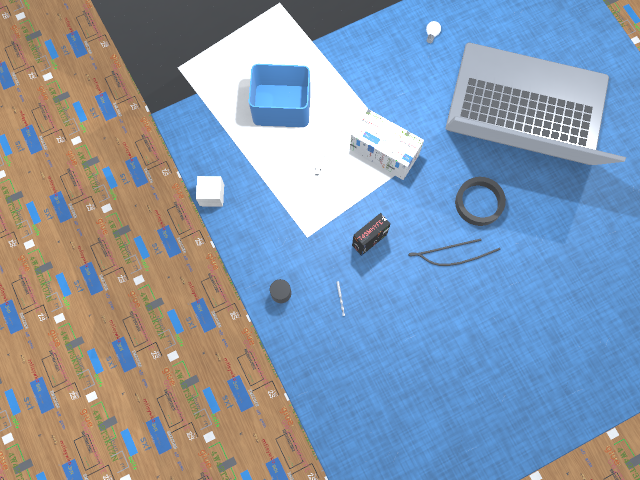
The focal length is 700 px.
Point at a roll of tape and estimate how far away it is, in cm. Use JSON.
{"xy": [488, 185], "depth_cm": 140.6}
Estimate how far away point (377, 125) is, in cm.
137.5
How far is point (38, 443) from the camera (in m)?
1.913
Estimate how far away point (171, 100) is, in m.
2.139
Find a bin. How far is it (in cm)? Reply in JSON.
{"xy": [280, 93], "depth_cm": 147.5}
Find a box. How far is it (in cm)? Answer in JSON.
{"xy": [385, 144], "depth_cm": 136.4}
